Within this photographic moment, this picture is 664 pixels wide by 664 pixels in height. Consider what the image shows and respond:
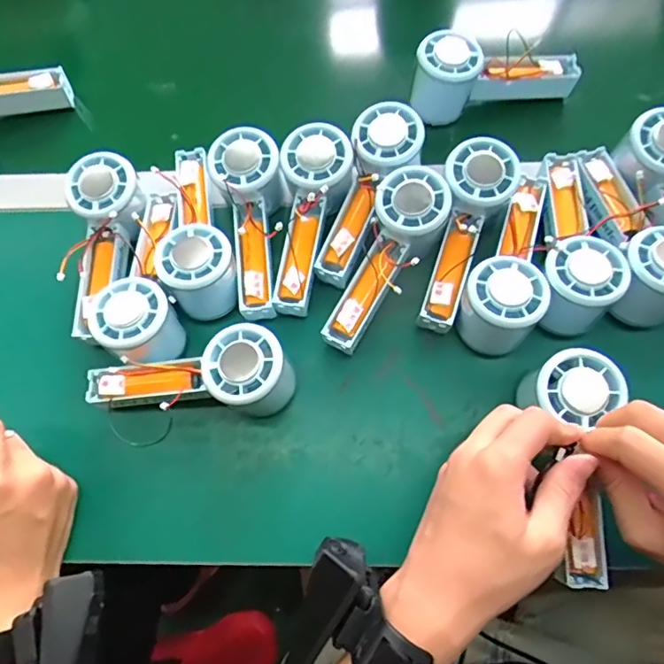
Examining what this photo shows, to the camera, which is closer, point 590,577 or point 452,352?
point 590,577

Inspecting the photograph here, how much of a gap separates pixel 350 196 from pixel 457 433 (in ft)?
0.674

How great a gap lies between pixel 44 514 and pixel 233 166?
287 mm

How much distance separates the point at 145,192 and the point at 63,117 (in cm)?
17.6

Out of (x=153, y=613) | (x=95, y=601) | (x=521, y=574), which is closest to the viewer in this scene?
(x=521, y=574)

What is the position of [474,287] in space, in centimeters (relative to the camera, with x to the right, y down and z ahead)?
(10.3, -3.2, 37.7)

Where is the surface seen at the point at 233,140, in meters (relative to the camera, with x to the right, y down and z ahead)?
(-0.080, -0.156, 0.428)

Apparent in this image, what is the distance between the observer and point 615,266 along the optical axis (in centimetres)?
38.0

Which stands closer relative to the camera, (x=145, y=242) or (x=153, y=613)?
(x=145, y=242)

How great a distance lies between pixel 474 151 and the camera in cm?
41.4

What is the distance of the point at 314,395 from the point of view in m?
0.420

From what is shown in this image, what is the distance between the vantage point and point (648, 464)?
0.286 meters

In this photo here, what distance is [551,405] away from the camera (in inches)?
13.80

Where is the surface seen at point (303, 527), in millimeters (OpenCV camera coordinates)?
(-22, 149, 402)

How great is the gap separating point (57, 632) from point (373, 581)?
0.193 m

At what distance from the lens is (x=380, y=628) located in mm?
280

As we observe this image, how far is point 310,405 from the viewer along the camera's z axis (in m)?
0.417

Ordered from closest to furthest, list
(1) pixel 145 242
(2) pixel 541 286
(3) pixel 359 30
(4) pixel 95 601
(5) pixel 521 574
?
(5) pixel 521 574, (4) pixel 95 601, (2) pixel 541 286, (1) pixel 145 242, (3) pixel 359 30

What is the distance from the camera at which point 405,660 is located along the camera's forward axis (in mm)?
270

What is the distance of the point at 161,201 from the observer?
455 millimetres

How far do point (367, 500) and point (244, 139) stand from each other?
301mm

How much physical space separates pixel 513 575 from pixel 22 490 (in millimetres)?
304

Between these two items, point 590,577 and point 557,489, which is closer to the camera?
point 557,489
